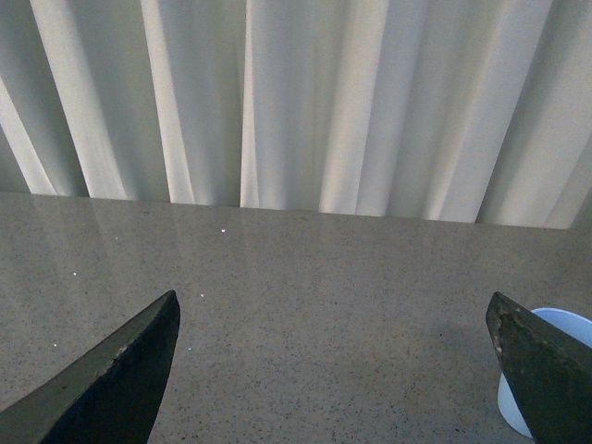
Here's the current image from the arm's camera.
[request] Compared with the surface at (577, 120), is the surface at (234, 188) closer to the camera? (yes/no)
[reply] No
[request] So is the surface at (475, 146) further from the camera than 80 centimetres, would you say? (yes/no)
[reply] No
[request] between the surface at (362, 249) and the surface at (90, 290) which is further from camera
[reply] The surface at (362, 249)
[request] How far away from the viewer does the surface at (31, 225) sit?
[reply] 62.1 centimetres
